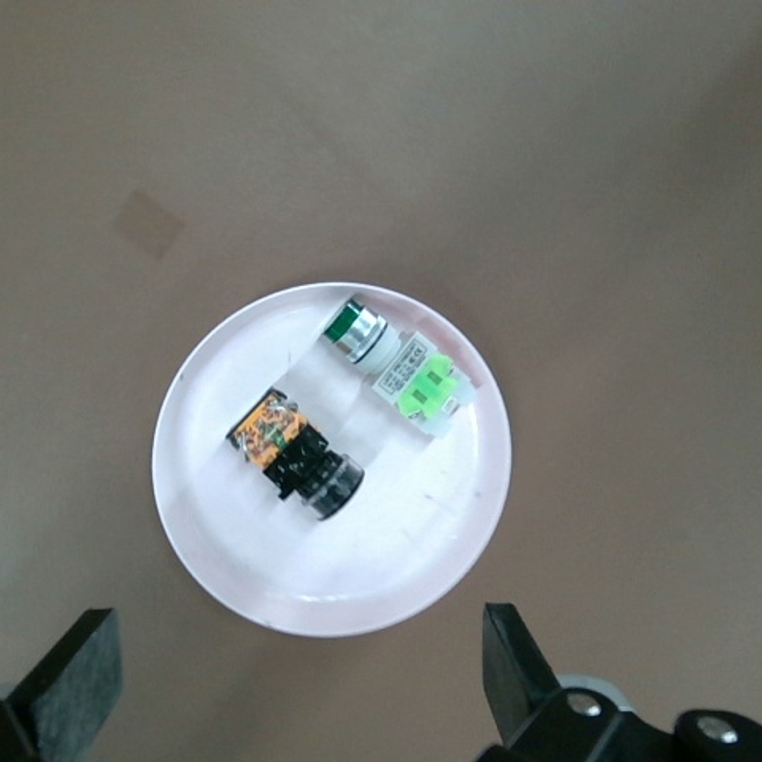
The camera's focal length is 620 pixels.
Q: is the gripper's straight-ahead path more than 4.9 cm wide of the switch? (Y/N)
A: N
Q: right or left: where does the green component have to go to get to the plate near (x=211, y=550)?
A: left
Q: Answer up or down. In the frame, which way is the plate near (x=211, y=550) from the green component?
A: down
